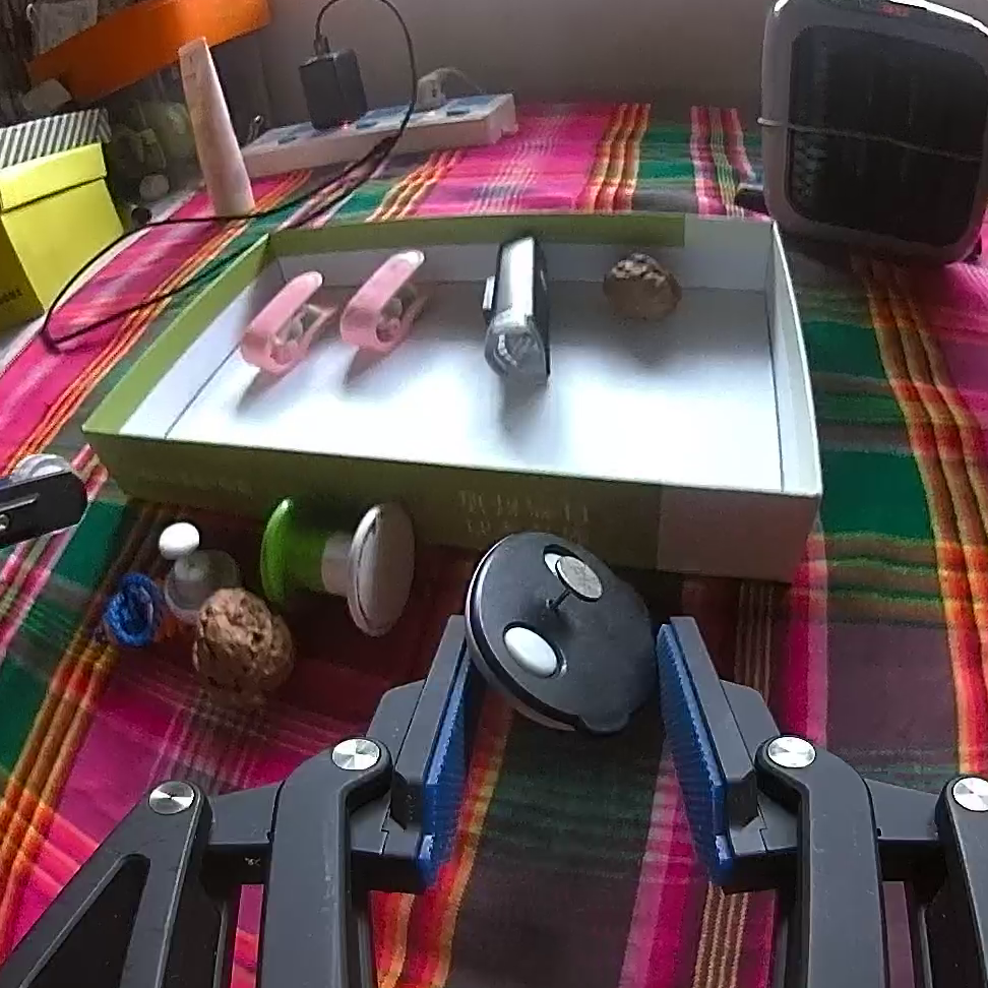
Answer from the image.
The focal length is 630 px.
Would `dist(the power strip) > dist(the small white bottle located at column 189, row 573)` evaluate to true, with dist measured from the camera?
A. no
B. yes
Answer:
B. yes
If someone looked at this image through the back of the sheet, on which side of the black-and-silver cylinder located at column 519, row 314 would they see the grey heater, left or right?
A. left
B. right
Answer:
A. left
If a pan meant to centre the grey heater went the right way but far too far, which edge of the view would the grey heater drift toward, left or right?
A. left
B. right
Answer:
A. left
From which side of the photo should a sideways-moving cover start so that the green-and-white spool stays visible longer than the walnut, right or left?
A. right
B. left
Answer:
A. right
Which of the green-and-white spool or the power strip has the larger y coordinate if y increases upward in the image?
A. the power strip
B. the green-and-white spool
Answer:
A. the power strip
If the only one of the black-and-silver cylinder located at column 519, row 314 and the cream tube left unmoved is the one nearest the lens, is the cream tube left unmoved?
A. yes
B. no
Answer:
B. no
